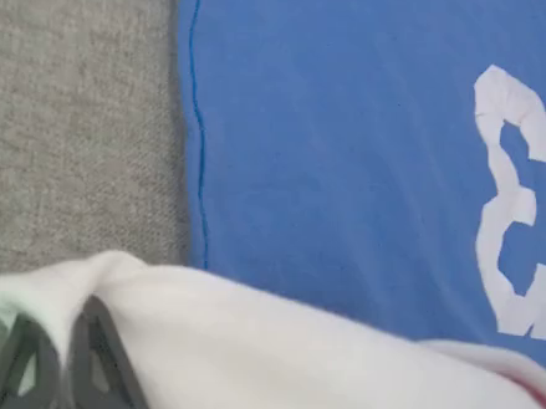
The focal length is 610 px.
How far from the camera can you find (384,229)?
0.168 metres

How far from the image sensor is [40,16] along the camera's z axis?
0.109 m

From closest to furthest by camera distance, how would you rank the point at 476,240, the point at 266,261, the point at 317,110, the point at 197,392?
the point at 197,392, the point at 266,261, the point at 317,110, the point at 476,240

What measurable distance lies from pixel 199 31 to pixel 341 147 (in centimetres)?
4.7

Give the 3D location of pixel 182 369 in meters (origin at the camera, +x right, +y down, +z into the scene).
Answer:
(-0.014, 0.027, 0.099)

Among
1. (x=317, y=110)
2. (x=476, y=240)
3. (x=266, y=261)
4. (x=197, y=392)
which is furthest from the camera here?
(x=476, y=240)

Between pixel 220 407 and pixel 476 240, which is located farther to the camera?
pixel 476 240

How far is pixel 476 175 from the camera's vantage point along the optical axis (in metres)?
0.215

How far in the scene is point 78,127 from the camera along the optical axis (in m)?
0.112

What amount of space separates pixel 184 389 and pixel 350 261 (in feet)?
0.213

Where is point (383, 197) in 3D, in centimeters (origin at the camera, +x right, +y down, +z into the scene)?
(2.7, -0.1, 17.0)

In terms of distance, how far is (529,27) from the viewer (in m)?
0.268

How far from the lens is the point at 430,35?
0.210m

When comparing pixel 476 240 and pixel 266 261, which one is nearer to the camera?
pixel 266 261

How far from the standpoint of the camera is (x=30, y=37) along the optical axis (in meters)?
0.107

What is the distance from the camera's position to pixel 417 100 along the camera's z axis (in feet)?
0.642

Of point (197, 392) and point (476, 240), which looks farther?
point (476, 240)

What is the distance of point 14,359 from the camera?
0.080 metres

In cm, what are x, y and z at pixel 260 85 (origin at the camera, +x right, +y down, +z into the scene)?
(-0.3, -2.7, 14.5)

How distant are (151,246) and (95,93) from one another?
3.2 centimetres

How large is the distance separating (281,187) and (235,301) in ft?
0.139

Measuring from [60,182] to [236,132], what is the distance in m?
0.044

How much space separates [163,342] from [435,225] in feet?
0.355
